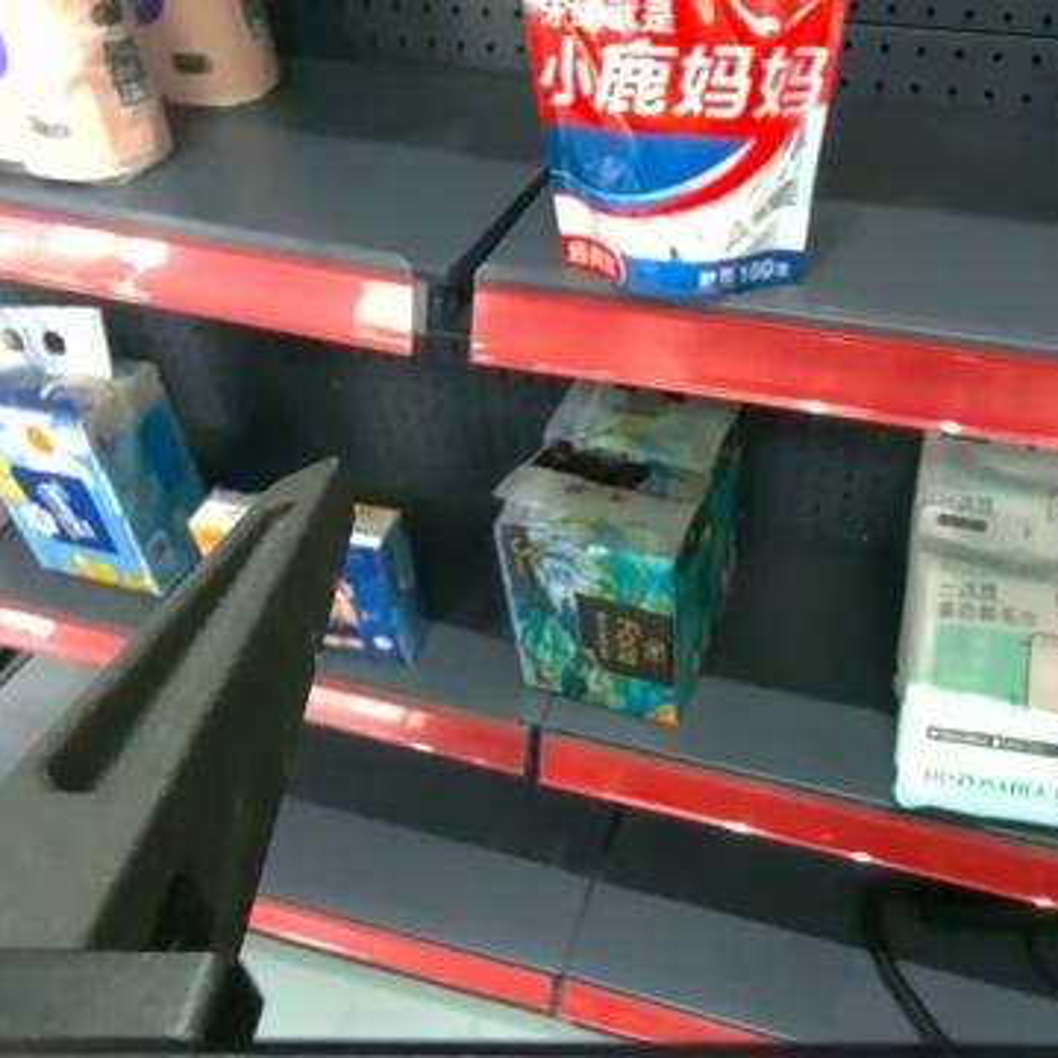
how wide the teal box located at x=77, y=442 is? Measure in centimetres. Format: JSON
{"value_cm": 14.7}
What distance is the teal box located at x=77, y=442 from the camera at? Measure in centimetres. Format: JSON
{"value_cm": 72.6}
